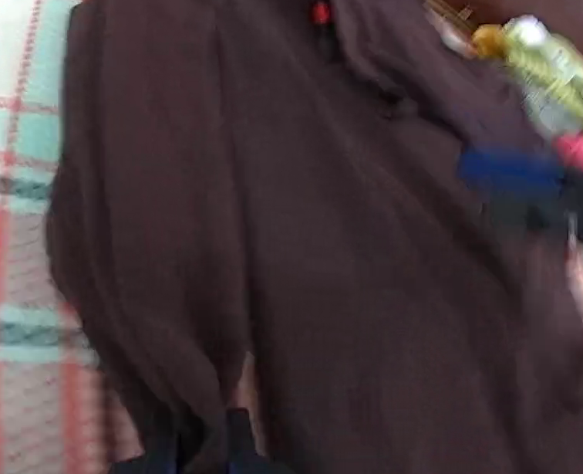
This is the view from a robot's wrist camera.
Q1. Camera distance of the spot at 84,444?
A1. 4.1 inches

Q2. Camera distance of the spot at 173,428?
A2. 4.1 inches

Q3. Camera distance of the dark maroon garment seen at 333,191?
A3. 8.0 inches

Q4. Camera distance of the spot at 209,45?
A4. 7.8 inches

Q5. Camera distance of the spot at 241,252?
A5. 6.0 inches

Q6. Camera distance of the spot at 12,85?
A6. 5.9 inches

